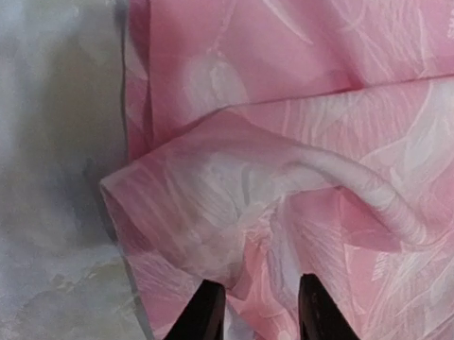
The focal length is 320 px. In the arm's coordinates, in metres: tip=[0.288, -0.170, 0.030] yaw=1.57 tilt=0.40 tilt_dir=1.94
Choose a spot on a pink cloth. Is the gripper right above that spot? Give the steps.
Pink cloth: pixel (345, 115)
Spot straight below the gripper: (248, 265)
Offset right in the image ≈ 0.038 m
Offset up in the image ≈ 0.048 m
Image right, in the arm's axes = (cos(yaw), sin(yaw)) = (cos(1.57), sin(1.57)) = (0.001, 1.000)
Image up, in the arm's axes = (-sin(yaw), cos(yaw)) = (-1.000, 0.001)
Move = offset right × image right + offset up × image up = 0.038 × (0.001, 1.000) + 0.048 × (-1.000, 0.001) = (-0.048, 0.038) m
Goal = tip + move = (0.288, -0.170) + (-0.048, 0.038) = (0.240, -0.132) m
Distance to move = √((-0.048)² + 0.038²) = 0.061 m
Lined up (within 0.02 m)? 0.061 ≥ 0.02, so no
